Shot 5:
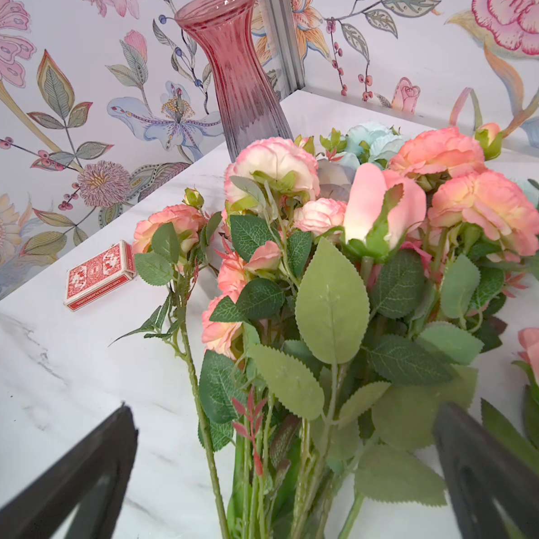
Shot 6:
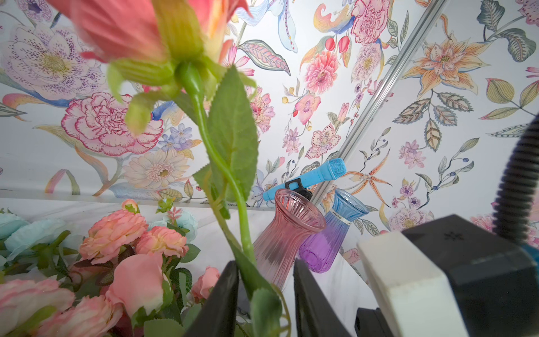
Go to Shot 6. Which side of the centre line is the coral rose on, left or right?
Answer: Left
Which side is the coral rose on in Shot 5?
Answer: Right
